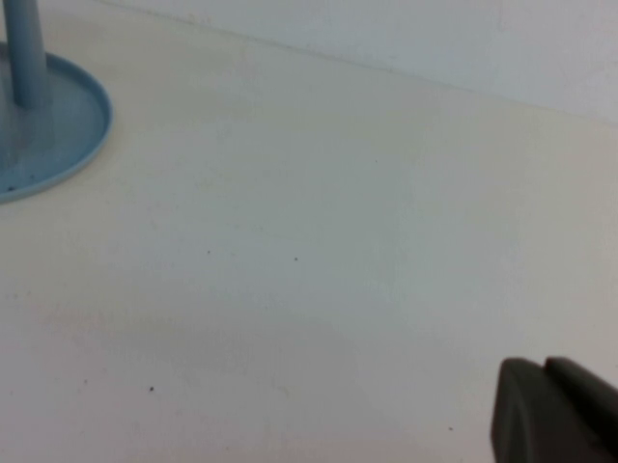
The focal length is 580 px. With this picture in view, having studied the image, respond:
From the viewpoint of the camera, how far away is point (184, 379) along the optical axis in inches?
10.64

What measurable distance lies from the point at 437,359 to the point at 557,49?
339 millimetres

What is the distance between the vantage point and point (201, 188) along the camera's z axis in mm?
369

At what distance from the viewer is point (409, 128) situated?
0.473m

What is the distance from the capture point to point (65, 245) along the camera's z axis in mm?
314

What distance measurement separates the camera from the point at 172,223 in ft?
1.121

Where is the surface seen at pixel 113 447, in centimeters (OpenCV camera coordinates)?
(-7.9, 8.3, 24.2)

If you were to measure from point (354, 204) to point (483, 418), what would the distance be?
16.0 centimetres

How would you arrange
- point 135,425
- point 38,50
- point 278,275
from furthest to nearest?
point 38,50
point 278,275
point 135,425

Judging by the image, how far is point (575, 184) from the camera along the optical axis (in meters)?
0.458

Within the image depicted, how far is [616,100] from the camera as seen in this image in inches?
21.01

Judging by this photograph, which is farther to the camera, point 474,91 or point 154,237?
point 474,91

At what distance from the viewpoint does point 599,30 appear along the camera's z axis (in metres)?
0.495

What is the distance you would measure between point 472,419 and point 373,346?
0.193 ft

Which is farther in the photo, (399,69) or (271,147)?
(399,69)

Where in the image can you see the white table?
(309, 241)

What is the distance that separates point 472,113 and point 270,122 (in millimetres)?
187

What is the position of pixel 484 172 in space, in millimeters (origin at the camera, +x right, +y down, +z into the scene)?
(135, -55, 447)
